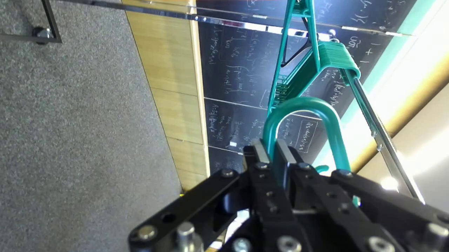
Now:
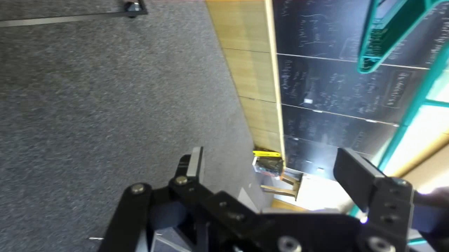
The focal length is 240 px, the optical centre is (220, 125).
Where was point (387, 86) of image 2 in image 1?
[298, 133]
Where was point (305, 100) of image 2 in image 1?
[230, 143]
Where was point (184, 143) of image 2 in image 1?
[97, 189]
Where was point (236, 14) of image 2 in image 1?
[165, 57]
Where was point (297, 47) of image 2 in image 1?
[223, 93]
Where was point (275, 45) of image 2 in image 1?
[202, 89]
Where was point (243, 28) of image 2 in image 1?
[172, 71]
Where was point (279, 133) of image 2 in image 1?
[206, 175]
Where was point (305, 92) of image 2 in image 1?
[230, 136]
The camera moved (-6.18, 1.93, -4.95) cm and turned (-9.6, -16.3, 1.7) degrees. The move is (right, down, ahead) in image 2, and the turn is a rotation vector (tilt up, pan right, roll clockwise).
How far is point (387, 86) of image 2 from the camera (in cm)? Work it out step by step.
In image 1: (298, 133)
Lens distortion: small
With the camera's turn undone = (298, 133) rotated by (9.6, 16.3, -1.7) degrees = (385, 87)
Disparity in x = 385 - 387 = -2 px, too small to triangulate
Depth by eye: about 261.0 cm
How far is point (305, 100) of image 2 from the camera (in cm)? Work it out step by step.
In image 1: (230, 143)
Lens distortion: small
With the camera's turn undone = (230, 143) rotated by (9.6, 16.3, -1.7) degrees = (301, 101)
Disparity in x = 301 - 305 = -4 px, too small to triangulate
Depth by eye: about 334.6 cm
